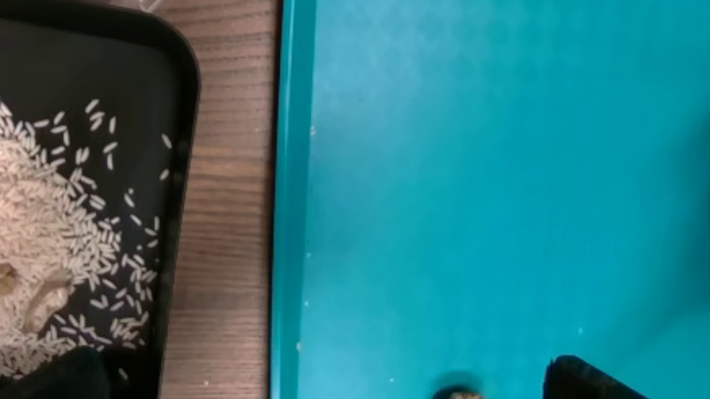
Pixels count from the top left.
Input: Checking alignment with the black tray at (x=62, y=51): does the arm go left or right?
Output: Measured against the claw, the black tray at (x=62, y=51) lies left.
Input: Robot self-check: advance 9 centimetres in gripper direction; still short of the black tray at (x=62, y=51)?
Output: yes
